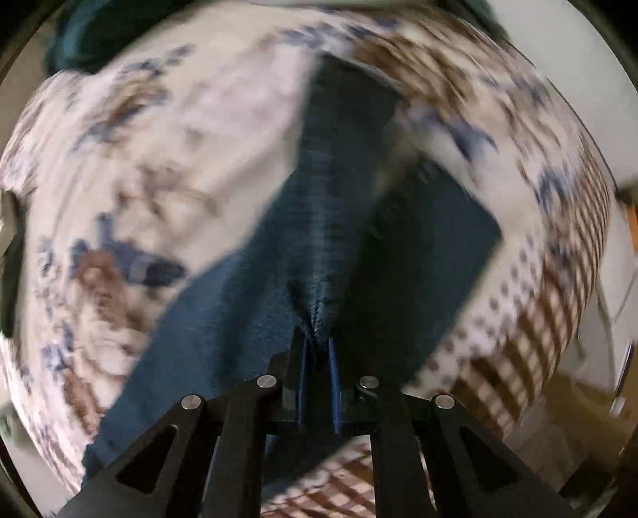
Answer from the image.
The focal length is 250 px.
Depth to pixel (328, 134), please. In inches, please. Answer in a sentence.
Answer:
The camera is separated from pixel (328, 134) by 5.0 in.
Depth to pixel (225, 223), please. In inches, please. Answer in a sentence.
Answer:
The distance from the camera to pixel (225, 223) is 6.4 in.
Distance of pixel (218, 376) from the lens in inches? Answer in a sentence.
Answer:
The distance between the lens and pixel (218, 376) is 5.7 in.
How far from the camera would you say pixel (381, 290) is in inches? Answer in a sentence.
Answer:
The depth at pixel (381, 290) is 5.5 in.
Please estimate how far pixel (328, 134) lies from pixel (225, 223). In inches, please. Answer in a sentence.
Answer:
The segment joining pixel (328, 134) and pixel (225, 223) has a length of 3.7 in.
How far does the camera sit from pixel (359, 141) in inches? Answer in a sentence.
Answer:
Relative to the camera, pixel (359, 141) sits at a depth of 5.2 in.
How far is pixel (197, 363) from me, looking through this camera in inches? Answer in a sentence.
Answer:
Looking through the camera, pixel (197, 363) is about 5.8 in away.
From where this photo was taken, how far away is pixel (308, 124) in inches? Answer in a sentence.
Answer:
The estimated depth of pixel (308, 124) from the camera is 5.0 in.
